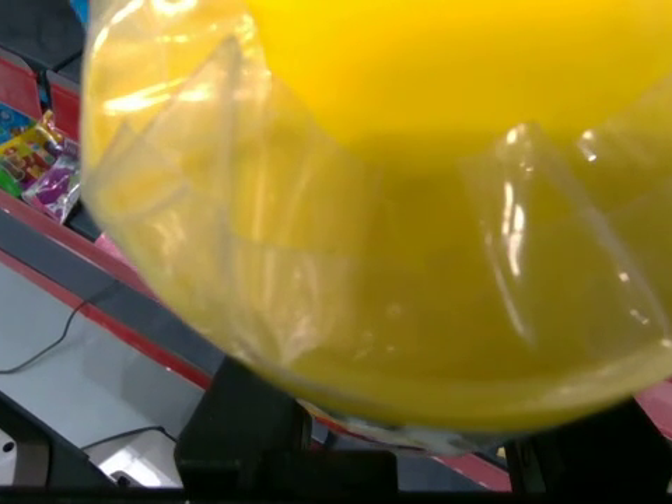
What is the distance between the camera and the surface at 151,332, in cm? Close to 110.9 centimeters.
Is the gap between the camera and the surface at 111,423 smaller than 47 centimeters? no
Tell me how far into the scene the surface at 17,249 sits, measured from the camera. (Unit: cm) It's about 122.1 centimeters away.
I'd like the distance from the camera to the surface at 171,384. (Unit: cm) The camera is 111.9 centimeters from the surface at 171,384.
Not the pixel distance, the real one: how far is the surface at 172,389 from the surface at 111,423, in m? Approximately 0.149 meters.
